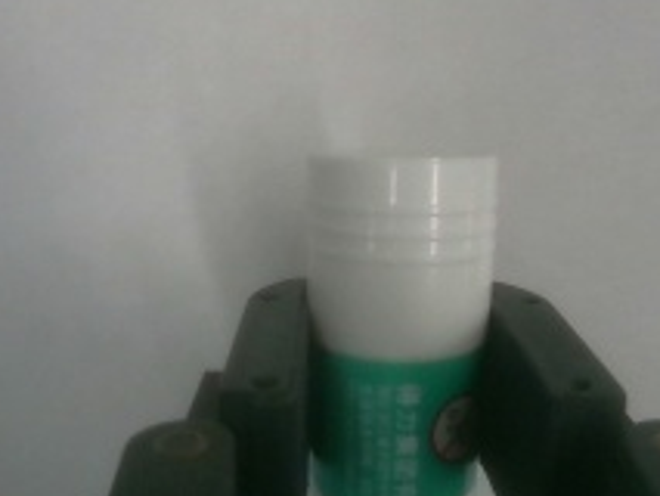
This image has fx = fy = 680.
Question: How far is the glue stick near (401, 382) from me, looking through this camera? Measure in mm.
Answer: 73 millimetres

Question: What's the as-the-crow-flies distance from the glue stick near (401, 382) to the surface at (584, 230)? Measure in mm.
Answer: 89 millimetres

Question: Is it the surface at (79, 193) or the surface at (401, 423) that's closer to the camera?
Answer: The surface at (401, 423)

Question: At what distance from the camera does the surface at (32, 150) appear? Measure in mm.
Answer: 119 millimetres

